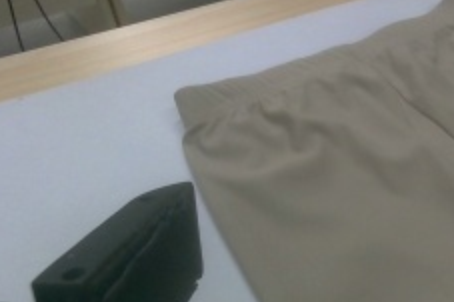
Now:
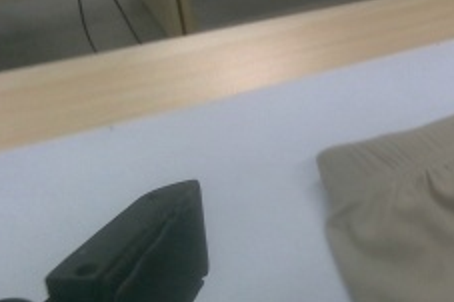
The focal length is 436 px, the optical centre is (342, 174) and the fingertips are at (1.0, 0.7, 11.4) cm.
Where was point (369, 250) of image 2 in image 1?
[213, 154]
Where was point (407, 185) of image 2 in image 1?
[241, 109]
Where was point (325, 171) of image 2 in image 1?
[179, 104]
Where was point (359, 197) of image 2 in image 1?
[204, 119]
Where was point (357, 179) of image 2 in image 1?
[203, 108]
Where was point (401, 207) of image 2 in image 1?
[235, 123]
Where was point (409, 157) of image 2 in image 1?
[246, 91]
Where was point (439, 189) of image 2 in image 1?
[266, 109]
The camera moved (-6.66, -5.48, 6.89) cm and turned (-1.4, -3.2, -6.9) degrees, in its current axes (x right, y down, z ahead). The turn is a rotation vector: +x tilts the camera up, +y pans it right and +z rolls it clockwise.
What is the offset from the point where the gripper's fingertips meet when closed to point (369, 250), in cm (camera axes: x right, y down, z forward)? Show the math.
Match in image 1: (213, 154)
Lens distortion: small
Corrected for the turn = (213, 154) rotated by (1.4, 3.2, 6.9) degrees = (243, 130)
Disparity in x = 243 - 369 = -126 px
Pixels from centre = 243 - 342 = -99 px
Depth = (focal length * move right - pixels from centre * move ahead) / disparity = (436 * (-6.66) - (-99) * 6.89) / (-126) = (-2903.76 - (-682.11)) / (-126) = -2221.65 / (-126) = 17.6 cm
Right of the camera = (x - centre x) * depth / focal length = (369 - 342) * 17.6 / 436 = 1.1 cm
Down from the camera = (y - centre y) * depth / focal length = (250 - 174) * 17.6 / 436 = 3.1 cm
From the fingertips = (right, down, depth) - fingertips = (1.1, 3.1, 17.6) - (1.0, 0.7, 11.4) = (0.1, 2.4, 6.2) cm
Would closing now pinch that exact spot? no
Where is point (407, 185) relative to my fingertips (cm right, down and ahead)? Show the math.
Match in image 1: (241, 109)
Lens distortion: small
Corrected for the turn = (241, 109) rotated by (1.4, 3.2, 6.9) degrees = (275, 89)
Disparity in x = 275 - 407 = -132 px
Pixels from centre = 275 - 342 = -67 px
Depth = (focal length * move right - pixels from centre * move ahead) / disparity = (436 * (-6.66) - (-67) * 6.89) / (-132) = (-2903.76 - (-461.63)) / (-132) = -2442.13 / (-132) = 18.5 cm
Right of the camera = (x - centre x) * depth / focal length = (407 - 342) * 18.5 / 436 = 2.8 cm
Down from the camera = (y - centre y) * depth / focal length = (185 - 174) * 18.5 / 436 = 0.5 cm
From the fingertips = (right, down, depth) - fingertips = (2.8, 0.5, 18.5) - (1.0, 0.7, 11.4) = (1.8, -0.2, 7.1) cm
Would closing now pinch that exact spot? no
